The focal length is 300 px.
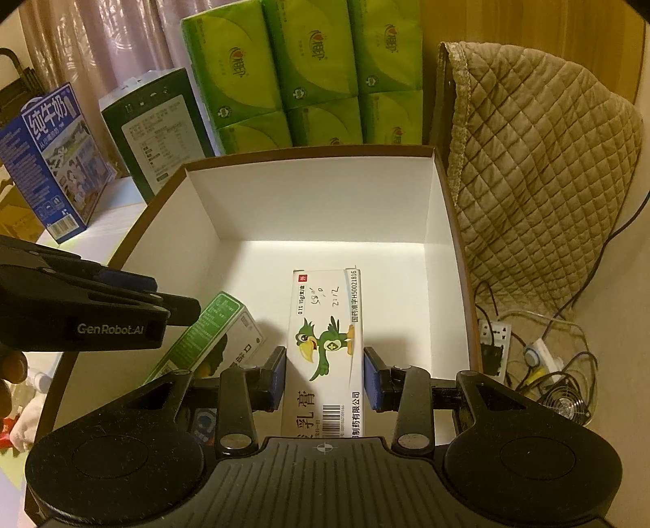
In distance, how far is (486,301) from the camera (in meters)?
0.599

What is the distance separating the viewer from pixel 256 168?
0.270 m

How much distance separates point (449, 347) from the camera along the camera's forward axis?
180 mm

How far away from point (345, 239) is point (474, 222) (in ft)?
0.854

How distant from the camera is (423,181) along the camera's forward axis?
0.841 ft

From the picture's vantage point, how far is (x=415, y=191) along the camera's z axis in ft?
0.871

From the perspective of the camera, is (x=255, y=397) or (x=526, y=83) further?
(x=526, y=83)

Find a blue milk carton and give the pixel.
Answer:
(52,163)

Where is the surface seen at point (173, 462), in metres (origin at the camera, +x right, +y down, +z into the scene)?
(-0.030, 0.036, 0.047)

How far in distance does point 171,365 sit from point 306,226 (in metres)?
0.196

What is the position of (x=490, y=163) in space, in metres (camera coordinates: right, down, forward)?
(0.250, -0.178, 0.385)

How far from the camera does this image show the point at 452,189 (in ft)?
1.403

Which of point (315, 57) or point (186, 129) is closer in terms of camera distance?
point (315, 57)

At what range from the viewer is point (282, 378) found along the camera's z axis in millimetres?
122

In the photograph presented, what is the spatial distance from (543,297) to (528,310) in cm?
5.1

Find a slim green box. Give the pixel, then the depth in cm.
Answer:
(202, 337), 21.6 cm

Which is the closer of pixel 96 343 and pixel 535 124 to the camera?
pixel 96 343

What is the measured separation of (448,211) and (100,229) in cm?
55.8

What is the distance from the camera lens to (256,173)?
10.81 inches

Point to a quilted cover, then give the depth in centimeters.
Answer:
[540, 183], 39.3 centimeters

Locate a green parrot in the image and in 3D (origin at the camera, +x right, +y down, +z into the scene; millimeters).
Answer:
(326,345), at (1, 29, 137)

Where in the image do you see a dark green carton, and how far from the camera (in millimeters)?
(159,130), 331 millimeters
